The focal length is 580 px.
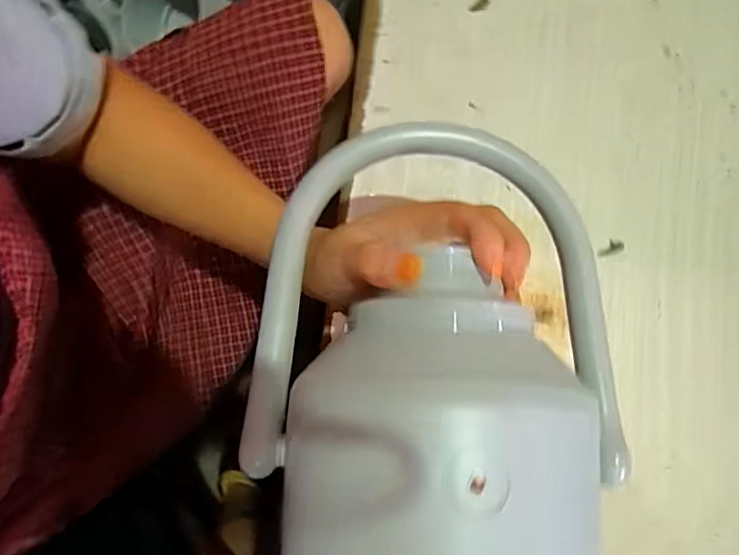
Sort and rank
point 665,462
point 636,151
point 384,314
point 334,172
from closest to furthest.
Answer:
1. point 384,314
2. point 334,172
3. point 665,462
4. point 636,151

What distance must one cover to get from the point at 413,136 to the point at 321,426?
7.36 inches

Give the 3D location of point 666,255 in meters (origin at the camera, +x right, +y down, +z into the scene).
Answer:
(0.271, -0.020, 0.526)

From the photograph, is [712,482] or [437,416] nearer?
[437,416]

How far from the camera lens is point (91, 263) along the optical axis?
509mm

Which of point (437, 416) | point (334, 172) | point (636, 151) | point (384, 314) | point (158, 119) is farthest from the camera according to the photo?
point (636, 151)

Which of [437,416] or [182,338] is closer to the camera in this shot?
[437,416]

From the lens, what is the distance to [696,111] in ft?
1.735

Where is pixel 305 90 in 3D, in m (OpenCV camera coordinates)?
(-0.054, -0.158, 0.486)

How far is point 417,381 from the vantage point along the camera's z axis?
9.24 inches

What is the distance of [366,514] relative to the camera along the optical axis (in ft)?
0.769

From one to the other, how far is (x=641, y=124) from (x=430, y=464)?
0.432 metres

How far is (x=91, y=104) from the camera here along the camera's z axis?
384 millimetres

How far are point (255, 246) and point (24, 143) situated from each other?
154mm

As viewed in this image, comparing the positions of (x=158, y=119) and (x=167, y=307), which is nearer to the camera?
(x=158, y=119)

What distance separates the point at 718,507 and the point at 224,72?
53.9 centimetres

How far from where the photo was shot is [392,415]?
0.763 ft

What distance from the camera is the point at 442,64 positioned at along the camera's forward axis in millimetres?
533

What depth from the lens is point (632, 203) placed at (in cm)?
52.4

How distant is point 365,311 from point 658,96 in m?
0.405

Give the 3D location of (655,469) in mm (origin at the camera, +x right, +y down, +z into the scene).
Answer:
(233, 156, 468)

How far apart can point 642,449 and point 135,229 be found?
46.5 cm

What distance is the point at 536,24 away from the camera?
0.542 meters
